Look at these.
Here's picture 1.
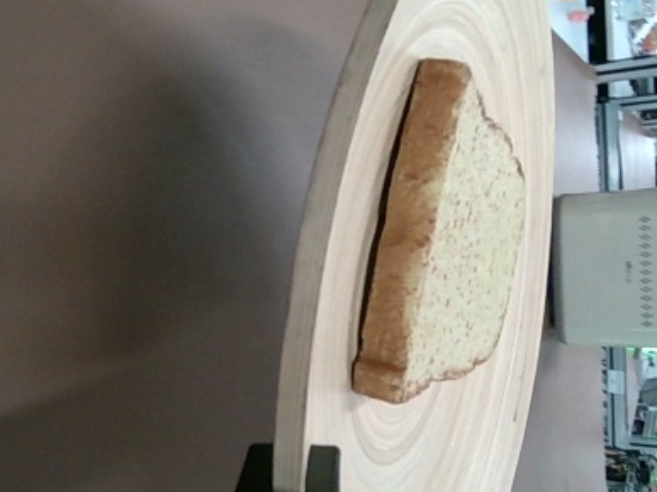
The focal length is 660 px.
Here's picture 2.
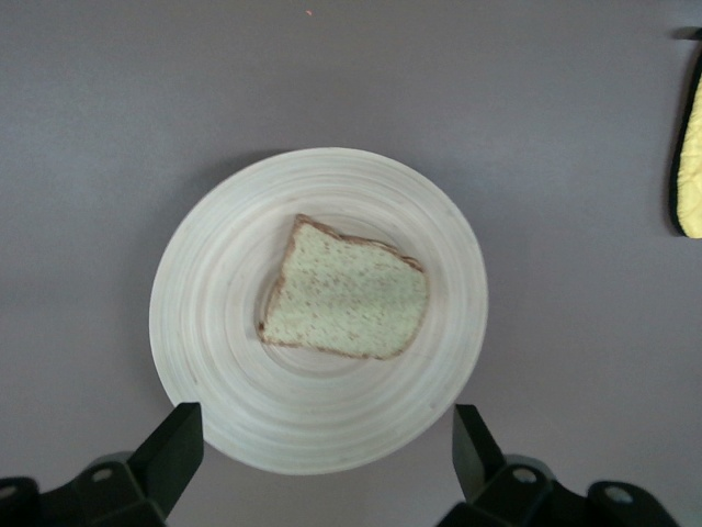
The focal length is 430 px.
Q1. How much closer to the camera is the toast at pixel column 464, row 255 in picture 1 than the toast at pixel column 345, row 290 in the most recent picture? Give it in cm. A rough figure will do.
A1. 13 centimeters

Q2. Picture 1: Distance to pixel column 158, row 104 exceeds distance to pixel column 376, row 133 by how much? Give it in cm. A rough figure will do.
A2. 9 centimeters

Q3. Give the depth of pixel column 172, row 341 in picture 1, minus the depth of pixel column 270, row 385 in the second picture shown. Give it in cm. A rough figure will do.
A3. -11 centimeters

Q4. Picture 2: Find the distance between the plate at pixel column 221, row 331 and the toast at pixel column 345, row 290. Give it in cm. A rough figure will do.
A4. 11 centimeters

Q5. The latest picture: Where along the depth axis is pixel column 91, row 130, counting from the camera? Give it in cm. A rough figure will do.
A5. 33 centimeters

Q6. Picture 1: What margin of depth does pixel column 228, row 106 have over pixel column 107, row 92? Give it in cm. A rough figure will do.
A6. 7 centimeters

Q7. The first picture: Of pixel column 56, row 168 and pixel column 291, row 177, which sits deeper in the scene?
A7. pixel column 291, row 177

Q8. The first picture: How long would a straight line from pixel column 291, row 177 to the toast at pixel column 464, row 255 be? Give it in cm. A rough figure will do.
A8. 15 centimeters

